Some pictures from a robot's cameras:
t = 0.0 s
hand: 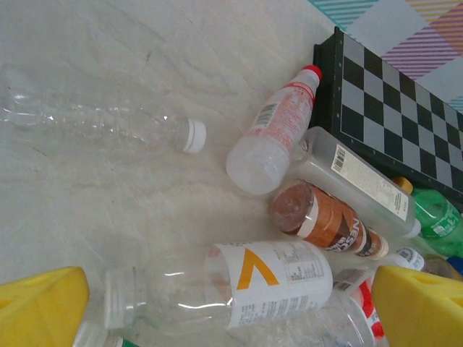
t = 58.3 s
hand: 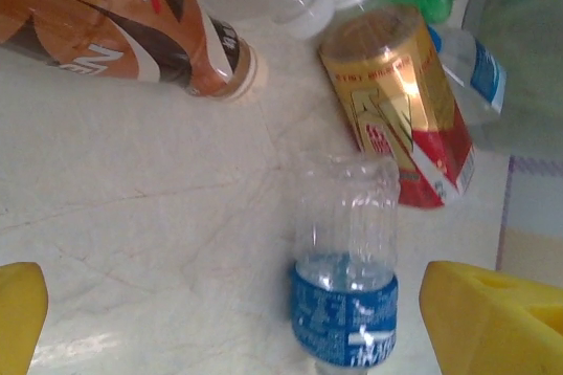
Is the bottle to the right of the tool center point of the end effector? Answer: Yep.
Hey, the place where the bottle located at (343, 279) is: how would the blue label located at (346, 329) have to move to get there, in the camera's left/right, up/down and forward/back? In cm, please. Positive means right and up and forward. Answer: (0.0, 2.7, 0.4)
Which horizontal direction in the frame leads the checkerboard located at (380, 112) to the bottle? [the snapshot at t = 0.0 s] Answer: left
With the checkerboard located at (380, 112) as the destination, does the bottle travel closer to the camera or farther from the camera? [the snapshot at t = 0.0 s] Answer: farther
